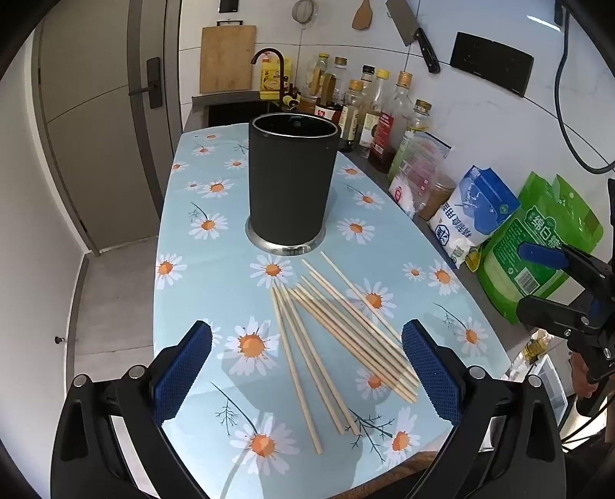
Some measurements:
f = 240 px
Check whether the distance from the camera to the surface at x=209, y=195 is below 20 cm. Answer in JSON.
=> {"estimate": false}
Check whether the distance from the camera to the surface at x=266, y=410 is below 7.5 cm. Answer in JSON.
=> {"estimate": false}
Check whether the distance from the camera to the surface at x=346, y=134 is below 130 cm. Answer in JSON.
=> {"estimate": true}
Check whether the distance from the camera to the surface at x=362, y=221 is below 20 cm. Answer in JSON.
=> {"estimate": false}
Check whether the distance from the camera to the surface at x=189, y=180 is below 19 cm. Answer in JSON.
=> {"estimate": false}
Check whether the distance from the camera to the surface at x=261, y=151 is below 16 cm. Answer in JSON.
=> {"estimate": false}
